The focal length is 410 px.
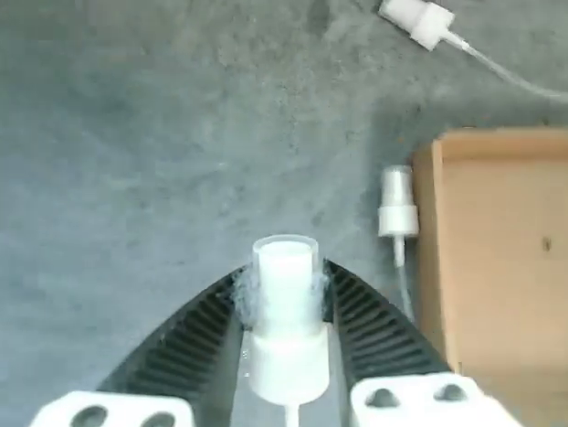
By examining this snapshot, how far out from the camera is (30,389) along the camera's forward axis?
252 mm

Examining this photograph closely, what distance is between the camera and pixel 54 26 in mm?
250

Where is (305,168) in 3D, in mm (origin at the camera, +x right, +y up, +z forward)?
(13, 27, 250)

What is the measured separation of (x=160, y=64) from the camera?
0.821ft

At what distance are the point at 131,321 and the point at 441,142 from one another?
203mm

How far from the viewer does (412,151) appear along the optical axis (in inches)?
9.85

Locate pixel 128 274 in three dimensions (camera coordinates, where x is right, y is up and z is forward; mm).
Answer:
(-93, -37, 247)

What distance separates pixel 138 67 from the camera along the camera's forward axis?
0.250 m

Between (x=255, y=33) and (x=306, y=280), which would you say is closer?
(x=306, y=280)

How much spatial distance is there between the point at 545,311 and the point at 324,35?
0.213 metres

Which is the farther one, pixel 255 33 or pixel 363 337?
pixel 255 33

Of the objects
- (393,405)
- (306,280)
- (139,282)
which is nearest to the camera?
(393,405)

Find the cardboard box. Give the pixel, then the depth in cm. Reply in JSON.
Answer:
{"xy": [505, 261], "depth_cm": 24.7}

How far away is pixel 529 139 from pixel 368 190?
0.088m

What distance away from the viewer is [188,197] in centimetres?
24.8

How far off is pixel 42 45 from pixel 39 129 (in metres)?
0.051

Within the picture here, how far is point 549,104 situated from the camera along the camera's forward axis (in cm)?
25.1

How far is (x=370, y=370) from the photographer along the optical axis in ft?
0.282
